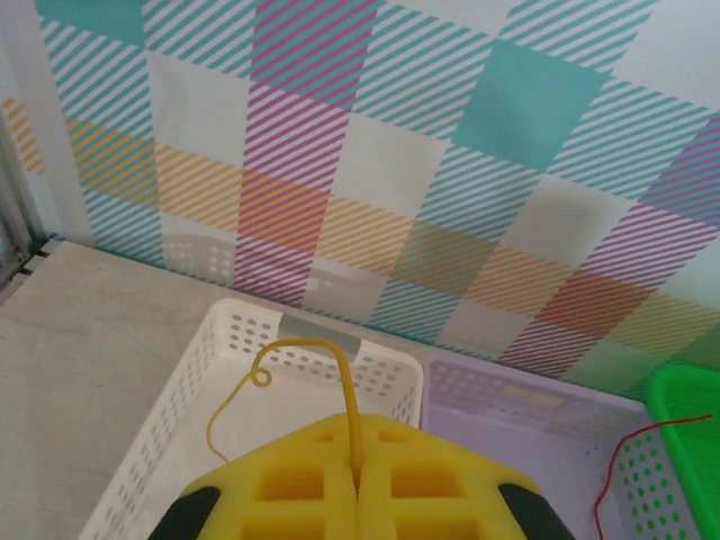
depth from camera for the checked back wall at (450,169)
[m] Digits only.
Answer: 0.393
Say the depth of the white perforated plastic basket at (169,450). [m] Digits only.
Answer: 0.390
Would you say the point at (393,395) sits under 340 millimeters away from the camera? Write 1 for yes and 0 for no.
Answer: 0
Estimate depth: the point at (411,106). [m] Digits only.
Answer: 0.358
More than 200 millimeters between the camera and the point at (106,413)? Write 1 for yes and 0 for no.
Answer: 1
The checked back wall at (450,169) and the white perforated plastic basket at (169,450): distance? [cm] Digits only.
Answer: 35.4
